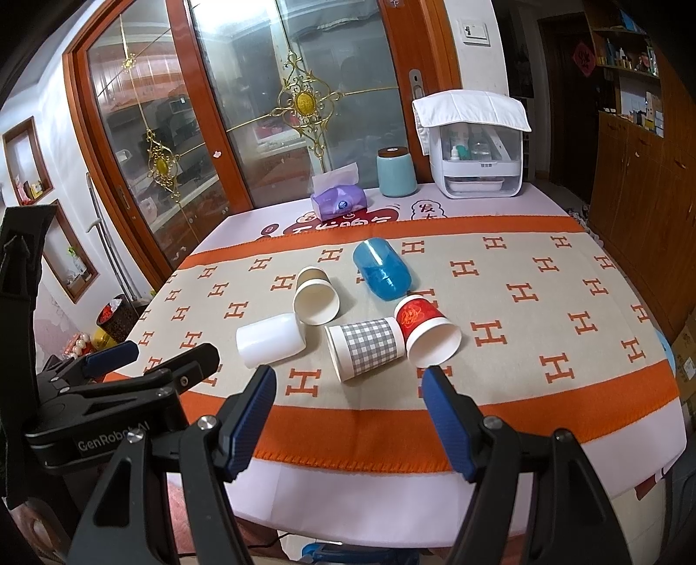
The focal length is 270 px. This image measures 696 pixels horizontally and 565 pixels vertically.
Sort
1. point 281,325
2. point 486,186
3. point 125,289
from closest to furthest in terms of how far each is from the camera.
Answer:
1. point 281,325
2. point 486,186
3. point 125,289

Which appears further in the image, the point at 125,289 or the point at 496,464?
the point at 125,289

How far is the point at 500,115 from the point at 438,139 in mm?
183

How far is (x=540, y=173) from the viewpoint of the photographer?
2.118 m

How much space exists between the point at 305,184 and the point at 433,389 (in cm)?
91.2

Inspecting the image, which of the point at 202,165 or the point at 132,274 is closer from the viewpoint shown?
the point at 202,165

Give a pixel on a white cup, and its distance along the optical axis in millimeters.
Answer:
[270, 340], 349 millimeters

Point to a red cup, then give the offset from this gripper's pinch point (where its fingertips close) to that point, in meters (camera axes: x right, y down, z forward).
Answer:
(426, 330), offset (0.084, -0.002, 0.153)

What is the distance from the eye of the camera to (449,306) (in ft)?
1.273

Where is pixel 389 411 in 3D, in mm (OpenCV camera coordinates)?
(47, 132, 290)

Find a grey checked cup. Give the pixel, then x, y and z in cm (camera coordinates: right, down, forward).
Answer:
(366, 348), at (1.9, 5.6, 30.0)

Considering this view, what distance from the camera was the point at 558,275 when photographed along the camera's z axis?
376mm

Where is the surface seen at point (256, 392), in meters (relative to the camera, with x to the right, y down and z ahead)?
(-0.038, 0.038, 0.099)

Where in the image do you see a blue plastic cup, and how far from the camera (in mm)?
(383, 270), 407 mm

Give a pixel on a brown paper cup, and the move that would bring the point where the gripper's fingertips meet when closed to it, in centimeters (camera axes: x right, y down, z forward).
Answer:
(316,297), offset (-5.1, -4.0, 27.5)

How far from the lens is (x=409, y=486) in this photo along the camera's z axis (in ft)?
0.723

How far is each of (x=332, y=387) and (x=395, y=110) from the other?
0.793 metres

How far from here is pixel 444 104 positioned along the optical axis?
481mm

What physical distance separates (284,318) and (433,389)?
286 millimetres

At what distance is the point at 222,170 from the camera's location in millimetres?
814

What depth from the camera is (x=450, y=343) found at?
316mm

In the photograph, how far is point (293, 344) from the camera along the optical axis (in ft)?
1.165
